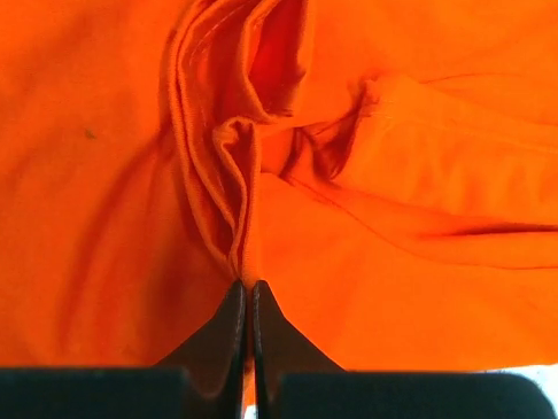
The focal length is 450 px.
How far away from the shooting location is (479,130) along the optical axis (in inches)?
8.78

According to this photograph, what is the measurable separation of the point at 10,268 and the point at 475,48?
0.731 feet

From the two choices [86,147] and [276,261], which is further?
[276,261]

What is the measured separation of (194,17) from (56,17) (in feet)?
0.158

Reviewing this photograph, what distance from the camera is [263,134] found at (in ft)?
0.600

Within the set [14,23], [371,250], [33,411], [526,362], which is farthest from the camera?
[526,362]

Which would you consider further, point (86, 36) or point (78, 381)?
point (86, 36)

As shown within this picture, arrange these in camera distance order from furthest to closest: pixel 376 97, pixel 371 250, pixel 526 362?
pixel 526 362 > pixel 371 250 > pixel 376 97

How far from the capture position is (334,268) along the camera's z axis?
0.682ft

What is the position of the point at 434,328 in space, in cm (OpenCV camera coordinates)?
(8.1, 6.2, 23.7)

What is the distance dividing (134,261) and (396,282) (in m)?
0.126

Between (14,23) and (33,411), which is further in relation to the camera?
(14,23)

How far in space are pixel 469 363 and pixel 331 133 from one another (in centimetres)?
15.2

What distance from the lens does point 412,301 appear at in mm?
229

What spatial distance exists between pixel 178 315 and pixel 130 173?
57 mm

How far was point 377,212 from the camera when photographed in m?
0.212

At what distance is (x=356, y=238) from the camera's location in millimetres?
210

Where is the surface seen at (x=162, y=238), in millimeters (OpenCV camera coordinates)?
(-45, 11, 170)

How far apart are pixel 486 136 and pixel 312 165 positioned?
0.092 meters

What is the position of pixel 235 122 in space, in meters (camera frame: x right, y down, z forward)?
(-0.016, -0.032, 0.169)

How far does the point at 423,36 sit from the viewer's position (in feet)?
0.685

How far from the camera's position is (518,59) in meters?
0.236

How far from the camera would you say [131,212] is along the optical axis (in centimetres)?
16.9
